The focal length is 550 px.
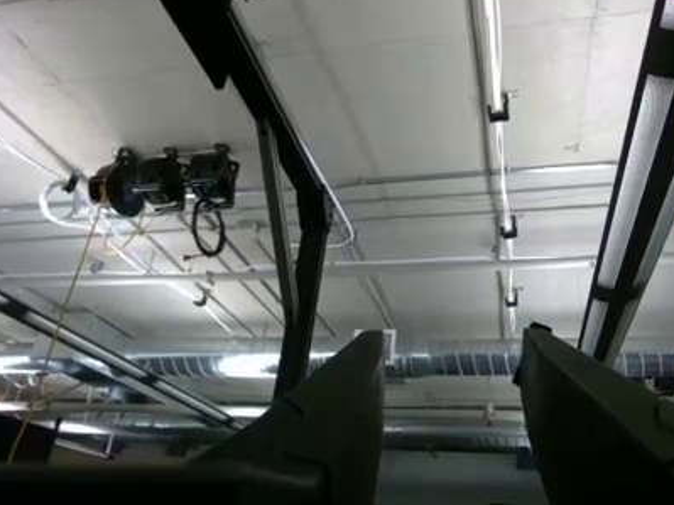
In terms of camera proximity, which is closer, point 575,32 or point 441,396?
point 575,32

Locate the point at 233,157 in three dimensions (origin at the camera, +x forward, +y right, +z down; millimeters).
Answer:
(2941, -528, -495)

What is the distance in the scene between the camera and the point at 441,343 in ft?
14.72

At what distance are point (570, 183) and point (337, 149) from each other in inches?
49.00

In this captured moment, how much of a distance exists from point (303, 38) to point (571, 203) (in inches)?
66.91

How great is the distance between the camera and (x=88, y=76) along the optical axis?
8.367ft

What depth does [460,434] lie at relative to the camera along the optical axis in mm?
5537

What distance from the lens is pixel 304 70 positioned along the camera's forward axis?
7.807 feet

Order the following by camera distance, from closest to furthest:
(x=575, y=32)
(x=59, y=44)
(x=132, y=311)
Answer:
(x=575, y=32), (x=59, y=44), (x=132, y=311)

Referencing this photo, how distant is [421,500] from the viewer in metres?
5.54

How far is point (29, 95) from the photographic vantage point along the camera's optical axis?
2.70 metres

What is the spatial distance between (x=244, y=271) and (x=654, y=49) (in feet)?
10.16

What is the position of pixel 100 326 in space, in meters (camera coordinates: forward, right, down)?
(4.863, -1.988, 0.635)

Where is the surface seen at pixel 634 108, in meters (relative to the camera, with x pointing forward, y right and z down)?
(1.357, 0.785, -0.380)

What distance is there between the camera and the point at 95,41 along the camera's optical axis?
2377 millimetres

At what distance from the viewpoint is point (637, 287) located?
204.2 cm

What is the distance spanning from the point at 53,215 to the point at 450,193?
2306 millimetres

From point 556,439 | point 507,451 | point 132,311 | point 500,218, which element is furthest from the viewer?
point 507,451

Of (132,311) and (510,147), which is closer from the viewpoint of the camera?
(510,147)

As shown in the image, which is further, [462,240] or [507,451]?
[507,451]

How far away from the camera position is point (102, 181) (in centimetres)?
301.4

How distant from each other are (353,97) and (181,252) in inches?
73.02

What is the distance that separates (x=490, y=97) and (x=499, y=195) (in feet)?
2.35
